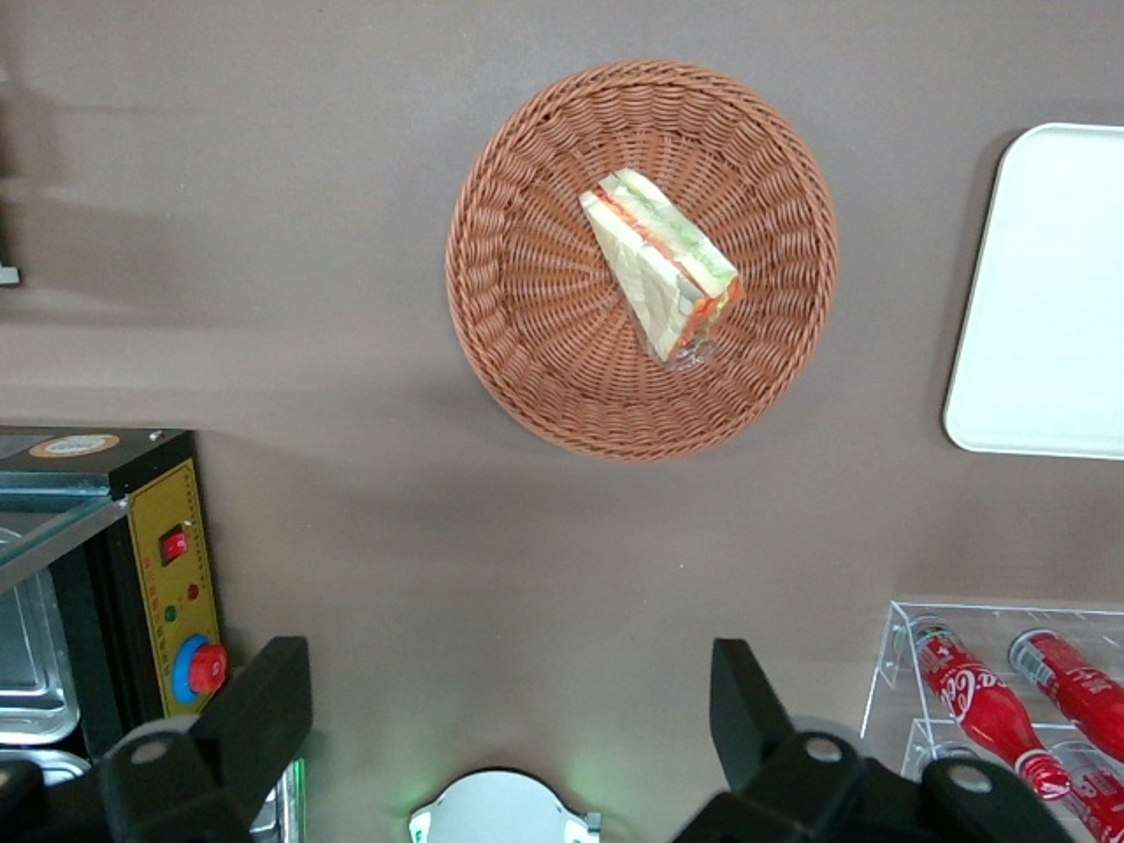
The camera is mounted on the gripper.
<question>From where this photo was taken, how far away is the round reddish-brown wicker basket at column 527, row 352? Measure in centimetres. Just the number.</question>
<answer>56.7</answer>
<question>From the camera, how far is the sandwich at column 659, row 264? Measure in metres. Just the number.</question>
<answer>0.452</answer>
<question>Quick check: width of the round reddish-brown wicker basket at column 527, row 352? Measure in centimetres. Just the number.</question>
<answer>29.2</answer>
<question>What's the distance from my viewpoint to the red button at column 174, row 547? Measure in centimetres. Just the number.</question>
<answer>56.4</answer>
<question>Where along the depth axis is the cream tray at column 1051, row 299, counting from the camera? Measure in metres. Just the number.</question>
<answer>0.559</answer>
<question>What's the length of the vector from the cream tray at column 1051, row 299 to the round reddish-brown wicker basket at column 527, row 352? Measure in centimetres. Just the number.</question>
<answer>43.5</answer>
